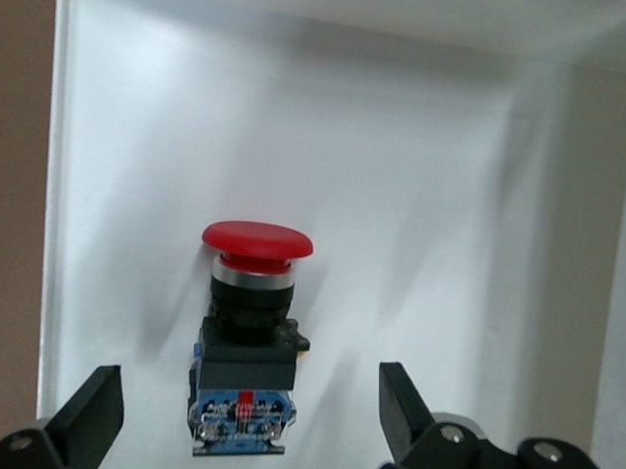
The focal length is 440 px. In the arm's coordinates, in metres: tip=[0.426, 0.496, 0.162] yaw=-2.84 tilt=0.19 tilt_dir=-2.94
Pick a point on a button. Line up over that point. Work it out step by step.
Button: at (249, 335)
Spot straight below the gripper: (250, 371)
Gap right in the image ≈ 0.000 m
Gap up in the image ≈ 0.017 m
Image right, in the arm's axes = (cos(yaw), sin(yaw)) = (cos(-2.84), sin(-2.84)) = (-0.955, -0.297)
Image up, in the arm's axes = (-sin(yaw), cos(yaw)) = (0.297, -0.955)
Move = gap right * image right + gap up * image up = 0.000 * (-0.955, -0.297) + 0.017 * (0.297, -0.955) = (0.005, -0.016) m
Target = tip + move = (0.426, 0.496) + (0.005, -0.016) = (0.431, 0.480) m
Distance to move = sqrt(0.005^2 + (-0.016)^2) = 0.017 m
Lined up before the move (within 0.02 m)? 0.017 < 0.02, so yes
